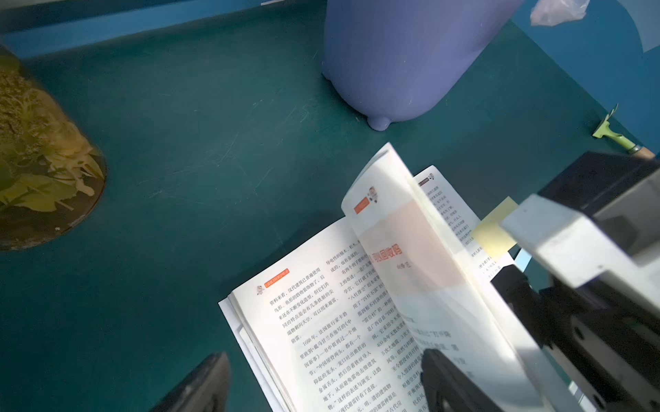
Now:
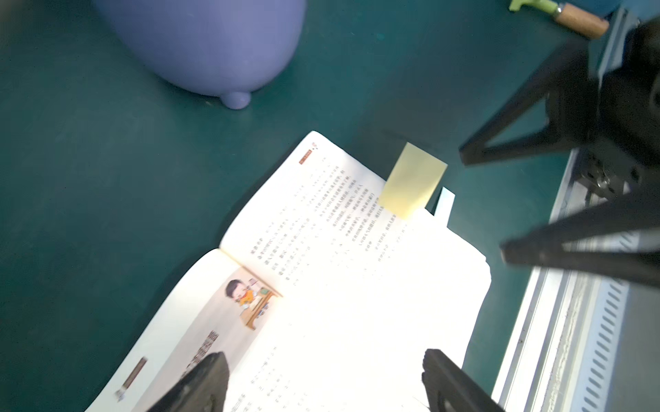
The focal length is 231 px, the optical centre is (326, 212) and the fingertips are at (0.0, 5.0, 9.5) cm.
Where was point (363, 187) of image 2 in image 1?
[461, 218]
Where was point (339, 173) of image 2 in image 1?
[445, 202]
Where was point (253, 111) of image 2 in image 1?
[386, 135]
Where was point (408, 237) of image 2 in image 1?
[488, 267]
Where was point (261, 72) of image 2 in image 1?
[410, 112]
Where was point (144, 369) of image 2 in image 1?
[284, 278]
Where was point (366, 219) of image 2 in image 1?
[458, 241]
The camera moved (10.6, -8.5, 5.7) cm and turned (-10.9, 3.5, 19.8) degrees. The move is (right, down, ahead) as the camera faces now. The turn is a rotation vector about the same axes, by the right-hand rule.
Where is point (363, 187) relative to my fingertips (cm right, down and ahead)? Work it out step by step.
Match in image 1: (461, 218)
Lens distortion: small
With the camera's turn undone = (461, 218) rotated by (10.9, -3.5, -19.8) degrees = (433, 131)
Parallax in x = 433 - 363 = 70 px
Pixels from centre = 433 - 326 = 107 px
Depth = (focal length * move right - pixels from centre * move ahead) / parallax = (231 * 10.6 - 107 * 5.7) / 70 = (2448.6 - 609.9) / 70 = 1838.7 / 70 = 26.3 cm
Right of the camera: about 4.1 cm
Down from the camera: about -2.6 cm
Offset = (right, down, depth) - fingertips = (4.1, -2.6, 26.3) - (0.0, 5.0, 9.5) = (4.1, -7.6, 16.8) cm
Between the fingers? no
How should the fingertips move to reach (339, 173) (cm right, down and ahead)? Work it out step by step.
Match in image 1: (445, 202)
Lens distortion: small
With the camera's turn undone = (445, 202) rotated by (10.9, -3.5, -19.8) degrees = (414, 120)
Parallax in x = 414 - 339 = 75 px
Pixels from centre = 414 - 326 = 88 px
Depth = (focal length * move right - pixels from centre * move ahead) / parallax = (231 * 10.6 - 88 * 5.7) / 75 = (2448.6 - 501.6) / 75 = 1947 / 75 = 26.0 cm
Right of the camera: about 1.4 cm
Down from the camera: about -4.1 cm
Offset = (right, down, depth) - fingertips = (1.4, -4.1, 26.0) - (0.0, 5.0, 9.5) = (1.4, -9.1, 16.5) cm
Between the fingers? no
